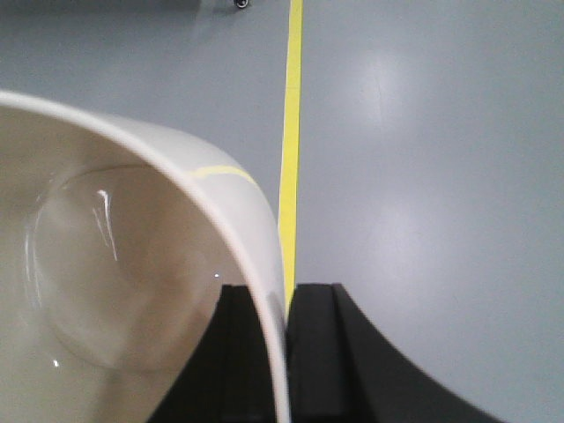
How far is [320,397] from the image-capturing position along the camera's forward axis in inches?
3.22

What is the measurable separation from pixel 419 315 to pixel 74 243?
1047 millimetres

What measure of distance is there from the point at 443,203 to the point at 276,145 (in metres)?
0.57

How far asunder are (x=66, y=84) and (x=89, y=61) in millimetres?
161

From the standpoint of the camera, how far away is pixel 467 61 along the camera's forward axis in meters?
1.75

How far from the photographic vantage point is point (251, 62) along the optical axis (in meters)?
1.80

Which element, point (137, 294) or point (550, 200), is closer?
point (137, 294)

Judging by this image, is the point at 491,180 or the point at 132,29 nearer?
the point at 491,180

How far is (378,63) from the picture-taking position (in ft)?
5.78

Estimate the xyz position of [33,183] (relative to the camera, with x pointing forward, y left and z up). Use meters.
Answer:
(0.170, 0.097, 0.005)

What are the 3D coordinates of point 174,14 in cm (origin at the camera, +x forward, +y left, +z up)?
(204.1, 50.4, 85.0)

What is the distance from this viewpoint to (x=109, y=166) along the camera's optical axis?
0.18m

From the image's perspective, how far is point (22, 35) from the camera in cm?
198.6

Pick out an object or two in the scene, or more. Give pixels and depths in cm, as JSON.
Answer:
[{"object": "white bin", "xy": [107, 292], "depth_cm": 19.5}]

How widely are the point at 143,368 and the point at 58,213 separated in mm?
75

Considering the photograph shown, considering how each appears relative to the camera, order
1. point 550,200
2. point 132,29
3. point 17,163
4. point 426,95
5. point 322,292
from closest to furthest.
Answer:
point 322,292, point 17,163, point 550,200, point 426,95, point 132,29

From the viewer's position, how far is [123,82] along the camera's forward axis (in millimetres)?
1743

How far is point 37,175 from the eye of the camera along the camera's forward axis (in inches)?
6.60
